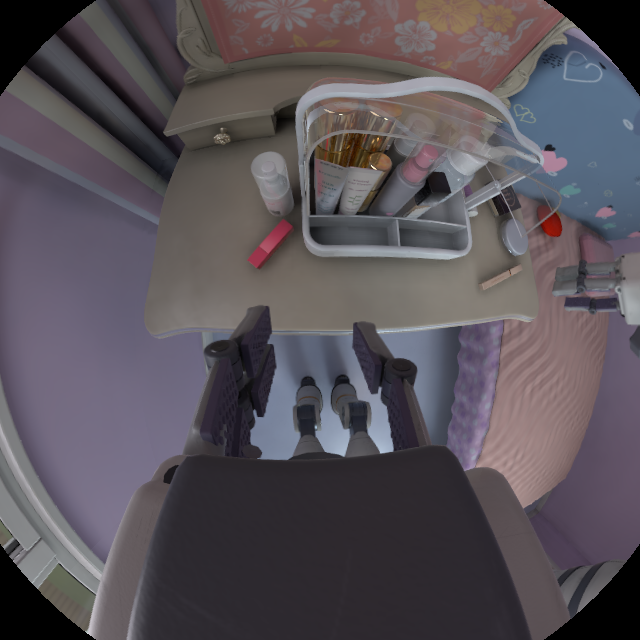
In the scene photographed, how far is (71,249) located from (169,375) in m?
0.544

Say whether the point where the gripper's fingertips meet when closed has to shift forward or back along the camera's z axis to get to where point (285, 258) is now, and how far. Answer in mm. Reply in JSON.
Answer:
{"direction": "forward", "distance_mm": 211}

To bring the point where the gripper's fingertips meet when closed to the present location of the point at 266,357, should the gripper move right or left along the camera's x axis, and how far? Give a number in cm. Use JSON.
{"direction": "left", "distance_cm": 2.7}

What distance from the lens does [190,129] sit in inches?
9.61

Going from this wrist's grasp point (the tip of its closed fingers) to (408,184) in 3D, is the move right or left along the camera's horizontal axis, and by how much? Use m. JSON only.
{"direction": "right", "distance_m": 0.097}

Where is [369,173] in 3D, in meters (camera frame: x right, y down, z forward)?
(0.049, -0.146, 0.200)

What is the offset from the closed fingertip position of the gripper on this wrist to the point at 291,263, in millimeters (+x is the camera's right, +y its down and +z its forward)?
(-39, -102, 212)

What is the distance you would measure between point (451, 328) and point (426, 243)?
3.186ft

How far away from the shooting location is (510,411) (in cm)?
74.0

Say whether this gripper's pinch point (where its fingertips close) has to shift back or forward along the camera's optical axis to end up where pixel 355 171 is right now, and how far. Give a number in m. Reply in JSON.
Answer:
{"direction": "forward", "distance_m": 0.067}

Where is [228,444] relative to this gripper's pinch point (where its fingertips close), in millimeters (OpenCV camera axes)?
(-24, 21, -70)

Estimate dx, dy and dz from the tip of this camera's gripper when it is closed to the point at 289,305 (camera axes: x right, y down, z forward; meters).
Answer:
(-0.042, -0.039, 0.218)

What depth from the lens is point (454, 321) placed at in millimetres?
362

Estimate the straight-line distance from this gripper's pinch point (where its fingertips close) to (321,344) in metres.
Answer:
0.990

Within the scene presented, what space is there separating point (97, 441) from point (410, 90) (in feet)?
2.496

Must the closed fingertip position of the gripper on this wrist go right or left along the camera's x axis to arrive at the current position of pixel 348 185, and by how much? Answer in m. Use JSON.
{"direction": "right", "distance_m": 0.035}

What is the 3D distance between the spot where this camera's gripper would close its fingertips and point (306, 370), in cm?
102.1

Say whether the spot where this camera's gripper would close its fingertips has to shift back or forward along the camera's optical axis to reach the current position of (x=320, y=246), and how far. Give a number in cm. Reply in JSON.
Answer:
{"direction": "forward", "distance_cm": 16.4}

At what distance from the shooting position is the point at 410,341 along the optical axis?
3.715 feet

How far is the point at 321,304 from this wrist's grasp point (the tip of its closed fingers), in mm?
223
